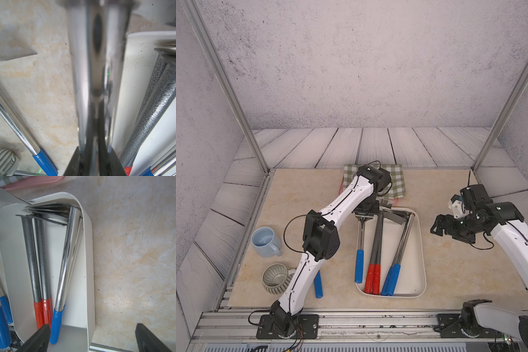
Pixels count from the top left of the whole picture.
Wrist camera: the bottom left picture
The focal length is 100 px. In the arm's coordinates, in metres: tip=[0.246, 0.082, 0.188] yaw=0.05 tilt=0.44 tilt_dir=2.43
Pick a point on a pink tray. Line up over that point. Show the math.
Pink tray: at (34, 183)
Going straight down, the gripper lands at: (116, 277)
Gap right in the image: about -0.245 m
Gap up in the image: about 0.248 m
Image right, in the arm's axes = (cos(yaw), sin(yaw)) = (cos(0.05), sin(0.05)) = (0.999, 0.050)
Image up, in the arm's axes = (-sin(yaw), cos(yaw)) = (-0.050, 0.999)
Move = gap right * image right + gap up * image up = -0.245 * (0.999, 0.050) + 0.248 * (-0.050, 0.999) = (-0.257, 0.236) m
Goal = tip + move = (0.246, 0.082) + (-0.257, 0.236) = (-0.011, 0.318) m
Distance to move = sqrt((-0.257)^2 + 0.236^2) = 0.349 m
Lined up to begin with (within 0.02 m)? 0.349 >= 0.02, so no
